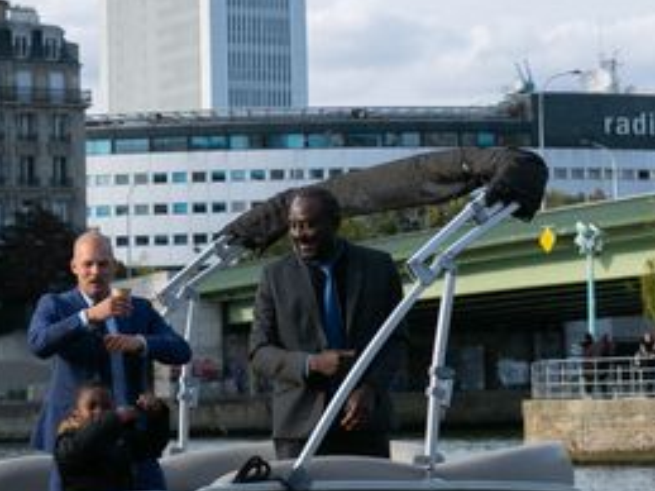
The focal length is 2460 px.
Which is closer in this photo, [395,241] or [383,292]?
[383,292]

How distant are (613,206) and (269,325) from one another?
5357 cm

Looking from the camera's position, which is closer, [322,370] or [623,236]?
[322,370]

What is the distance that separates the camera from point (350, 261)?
10.3 metres

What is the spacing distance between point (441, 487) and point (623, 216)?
54034mm

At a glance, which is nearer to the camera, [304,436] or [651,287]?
[304,436]

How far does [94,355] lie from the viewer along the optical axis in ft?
30.8

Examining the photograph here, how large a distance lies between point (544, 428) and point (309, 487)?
39149 mm

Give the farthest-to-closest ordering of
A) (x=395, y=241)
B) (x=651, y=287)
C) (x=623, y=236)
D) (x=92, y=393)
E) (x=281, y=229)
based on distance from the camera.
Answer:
(x=395, y=241), (x=623, y=236), (x=651, y=287), (x=281, y=229), (x=92, y=393)

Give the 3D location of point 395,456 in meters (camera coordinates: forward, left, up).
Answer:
(11.43, -0.32, -0.98)

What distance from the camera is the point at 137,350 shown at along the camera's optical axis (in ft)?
30.1

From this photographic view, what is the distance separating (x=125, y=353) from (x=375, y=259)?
1.49m

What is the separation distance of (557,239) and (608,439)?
2025 cm

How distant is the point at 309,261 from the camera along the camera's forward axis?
10175 mm

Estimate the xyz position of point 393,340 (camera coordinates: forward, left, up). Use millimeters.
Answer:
(10214, -273, -393)

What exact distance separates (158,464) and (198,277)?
2.57m

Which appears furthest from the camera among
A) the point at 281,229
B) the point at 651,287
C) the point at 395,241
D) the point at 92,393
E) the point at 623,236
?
the point at 395,241

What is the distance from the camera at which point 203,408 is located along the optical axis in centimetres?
7724

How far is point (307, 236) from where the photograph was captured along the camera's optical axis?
10.0 m

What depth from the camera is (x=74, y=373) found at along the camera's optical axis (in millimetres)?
9442

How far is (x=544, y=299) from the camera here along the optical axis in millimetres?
79253

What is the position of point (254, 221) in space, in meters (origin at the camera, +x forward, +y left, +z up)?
(11.85, 0.35, 0.12)

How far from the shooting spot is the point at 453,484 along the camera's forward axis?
957 centimetres
